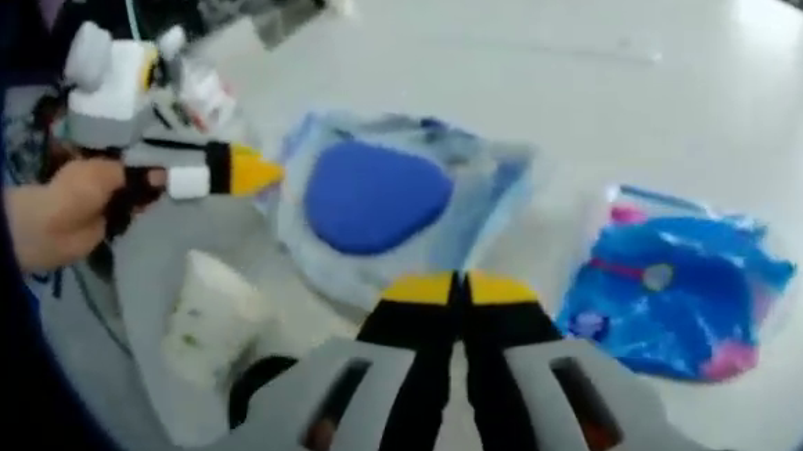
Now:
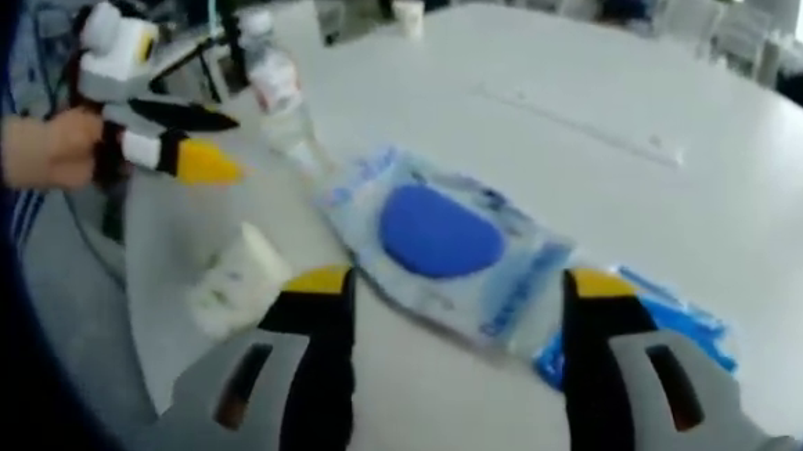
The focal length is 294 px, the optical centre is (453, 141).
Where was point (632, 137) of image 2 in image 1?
[596, 45]
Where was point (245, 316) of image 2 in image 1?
[220, 353]
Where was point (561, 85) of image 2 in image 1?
[506, 14]
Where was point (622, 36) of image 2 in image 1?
out of view
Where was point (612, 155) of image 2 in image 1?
[579, 67]
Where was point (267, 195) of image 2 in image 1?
[228, 216]
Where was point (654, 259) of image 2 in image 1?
[661, 166]
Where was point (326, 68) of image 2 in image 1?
[265, 72]
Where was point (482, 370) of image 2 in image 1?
hidden
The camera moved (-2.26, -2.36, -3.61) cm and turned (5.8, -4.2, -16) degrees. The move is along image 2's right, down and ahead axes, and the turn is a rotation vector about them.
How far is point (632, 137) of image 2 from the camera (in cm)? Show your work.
Match in image 1: (596, 45)
Lens distortion: too large to triangulate
Depth ≈ 32.5 cm
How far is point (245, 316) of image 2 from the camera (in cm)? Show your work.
Match in image 1: (220, 353)
Lens distortion: too large to triangulate
Depth ≈ 12.7 cm
